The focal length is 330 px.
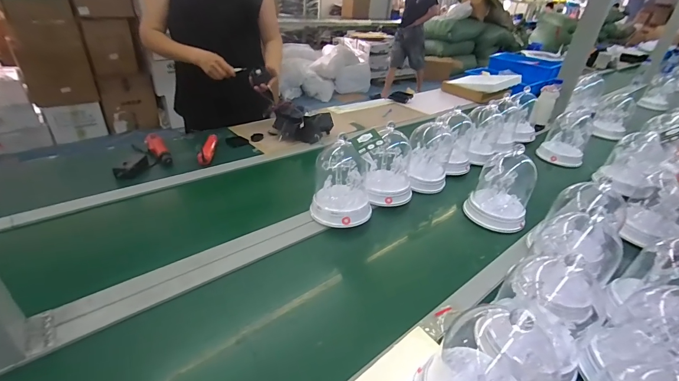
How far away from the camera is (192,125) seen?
133.3cm

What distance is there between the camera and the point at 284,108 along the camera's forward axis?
1164 mm

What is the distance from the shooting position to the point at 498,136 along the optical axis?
1.180m

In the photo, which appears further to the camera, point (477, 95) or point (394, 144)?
point (477, 95)

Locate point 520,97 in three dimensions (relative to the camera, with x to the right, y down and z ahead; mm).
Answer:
(759, -390, 1371)

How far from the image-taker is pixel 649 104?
2.101 m

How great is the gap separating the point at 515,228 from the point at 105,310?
0.892m

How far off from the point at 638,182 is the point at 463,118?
600 mm

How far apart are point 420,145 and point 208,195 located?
0.802m

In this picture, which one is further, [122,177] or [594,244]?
[122,177]

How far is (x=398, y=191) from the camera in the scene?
87.9 cm

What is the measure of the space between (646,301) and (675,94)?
2362mm

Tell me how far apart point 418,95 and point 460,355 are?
1.693 metres

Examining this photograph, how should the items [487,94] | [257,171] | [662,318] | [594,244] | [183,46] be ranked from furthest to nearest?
[487,94] > [257,171] > [183,46] > [594,244] > [662,318]

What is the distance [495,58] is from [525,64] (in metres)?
0.228

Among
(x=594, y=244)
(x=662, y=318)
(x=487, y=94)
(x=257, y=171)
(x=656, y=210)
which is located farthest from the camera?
(x=487, y=94)

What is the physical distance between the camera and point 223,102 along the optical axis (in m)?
1.317

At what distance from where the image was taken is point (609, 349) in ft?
1.676

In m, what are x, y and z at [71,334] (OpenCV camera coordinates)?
(-0.425, 0.228, 0.518)

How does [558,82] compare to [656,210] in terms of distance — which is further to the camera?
[558,82]

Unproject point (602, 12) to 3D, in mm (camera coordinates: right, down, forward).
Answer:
(1030, -697, 1280)

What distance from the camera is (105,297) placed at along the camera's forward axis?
571 mm

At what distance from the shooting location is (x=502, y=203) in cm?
86.1
